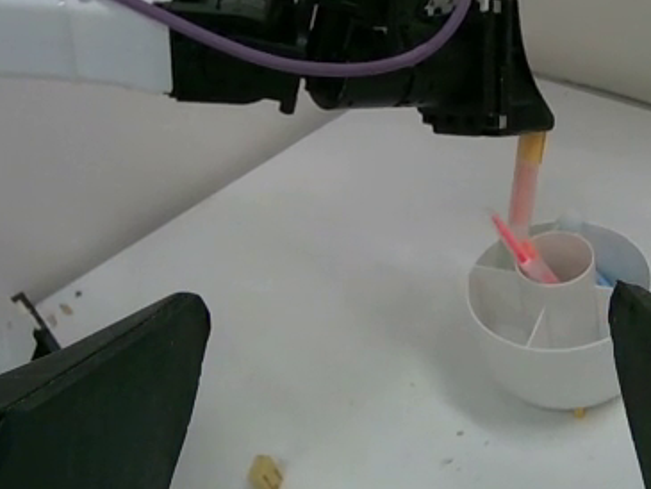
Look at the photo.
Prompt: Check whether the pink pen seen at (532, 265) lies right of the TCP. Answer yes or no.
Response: yes

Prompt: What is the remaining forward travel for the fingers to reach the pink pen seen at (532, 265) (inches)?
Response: 9.4 in

